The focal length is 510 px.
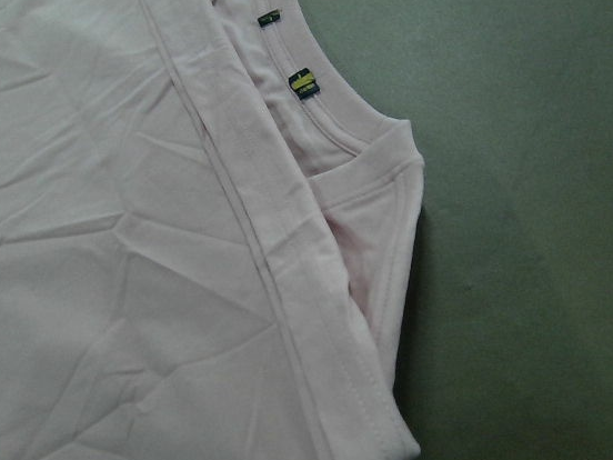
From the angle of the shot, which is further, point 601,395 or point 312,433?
point 601,395

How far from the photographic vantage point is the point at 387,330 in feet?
0.66

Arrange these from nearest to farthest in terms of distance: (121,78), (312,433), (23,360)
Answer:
1. (312,433)
2. (23,360)
3. (121,78)

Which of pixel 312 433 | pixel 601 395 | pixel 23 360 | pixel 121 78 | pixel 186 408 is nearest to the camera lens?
pixel 312 433

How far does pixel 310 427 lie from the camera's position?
16.9cm

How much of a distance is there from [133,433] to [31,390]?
0.06 metres

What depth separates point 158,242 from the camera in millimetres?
246

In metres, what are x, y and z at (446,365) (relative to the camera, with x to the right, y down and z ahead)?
(0.056, 0.054, 0.205)

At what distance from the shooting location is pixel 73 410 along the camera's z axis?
23.0 cm

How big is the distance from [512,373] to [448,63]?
0.472 feet

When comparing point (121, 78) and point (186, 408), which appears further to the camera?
point (121, 78)

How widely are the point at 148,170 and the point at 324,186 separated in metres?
0.09

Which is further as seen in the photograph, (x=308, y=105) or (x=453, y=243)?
(x=308, y=105)

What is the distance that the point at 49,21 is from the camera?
31.9 cm

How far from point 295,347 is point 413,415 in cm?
5.7

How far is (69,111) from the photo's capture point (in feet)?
0.96

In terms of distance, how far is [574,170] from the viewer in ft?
0.71

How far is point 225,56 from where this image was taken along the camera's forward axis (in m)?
0.27

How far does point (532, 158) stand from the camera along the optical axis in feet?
0.73

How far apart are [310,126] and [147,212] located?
0.09 m

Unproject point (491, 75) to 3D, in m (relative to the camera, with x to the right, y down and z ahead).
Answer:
(0.086, -0.072, 0.239)

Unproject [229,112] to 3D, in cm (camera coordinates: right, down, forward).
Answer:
(-3.8, -5.8, 25.4)

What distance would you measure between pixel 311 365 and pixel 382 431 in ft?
0.11
